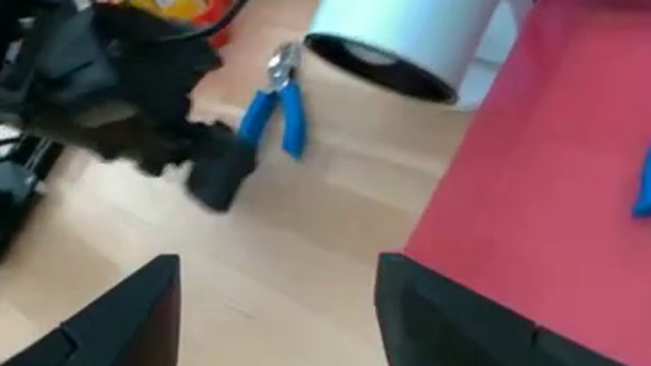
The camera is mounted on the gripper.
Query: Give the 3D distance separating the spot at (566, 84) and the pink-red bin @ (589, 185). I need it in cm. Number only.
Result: 8.0
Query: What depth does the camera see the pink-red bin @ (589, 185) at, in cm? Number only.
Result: 39.5
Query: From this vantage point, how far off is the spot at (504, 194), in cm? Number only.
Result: 41.2
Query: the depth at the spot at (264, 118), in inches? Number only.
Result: 20.6
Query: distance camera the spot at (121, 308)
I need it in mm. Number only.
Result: 76
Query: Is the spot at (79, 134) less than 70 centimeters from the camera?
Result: yes
